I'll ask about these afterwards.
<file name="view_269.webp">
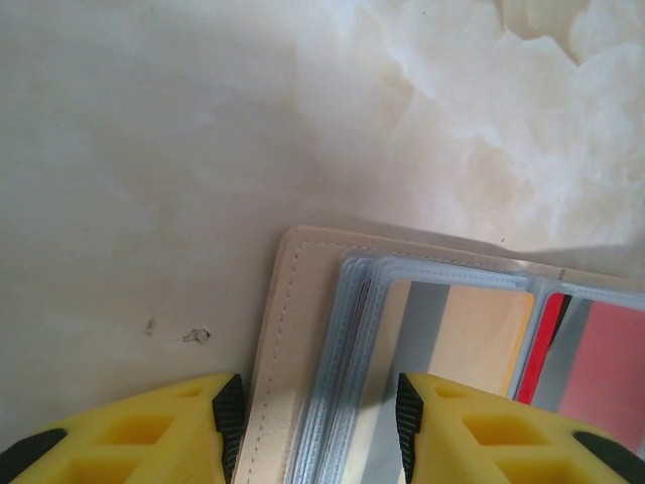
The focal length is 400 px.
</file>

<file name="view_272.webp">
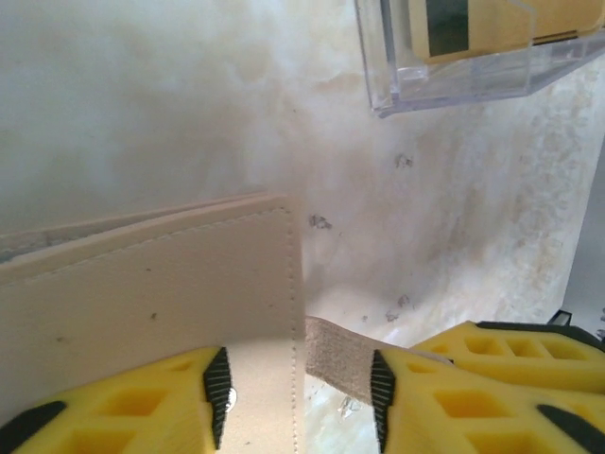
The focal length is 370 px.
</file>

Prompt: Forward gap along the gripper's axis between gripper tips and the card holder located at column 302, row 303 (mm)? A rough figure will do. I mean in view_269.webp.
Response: approximately 8 mm

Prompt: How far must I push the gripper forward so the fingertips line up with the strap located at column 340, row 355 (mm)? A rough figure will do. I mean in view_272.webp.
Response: approximately 15 mm

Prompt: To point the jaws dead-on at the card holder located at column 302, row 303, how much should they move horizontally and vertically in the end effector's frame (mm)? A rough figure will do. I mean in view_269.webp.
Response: left by 4 mm, up by 19 mm

